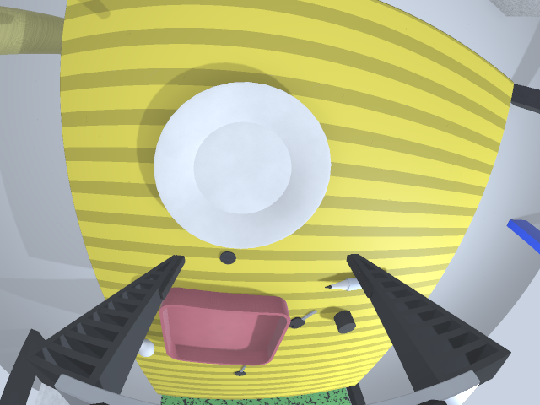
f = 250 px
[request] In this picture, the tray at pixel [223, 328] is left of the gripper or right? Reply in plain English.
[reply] With respect to the fingers, the tray at pixel [223, 328] is located on the left.
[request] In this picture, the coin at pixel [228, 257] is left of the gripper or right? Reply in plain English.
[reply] With respect to the fingers, the coin at pixel [228, 257] is located on the left.
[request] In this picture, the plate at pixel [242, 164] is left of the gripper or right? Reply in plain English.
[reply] With respect to the fingers, the plate at pixel [242, 164] is located on the left.
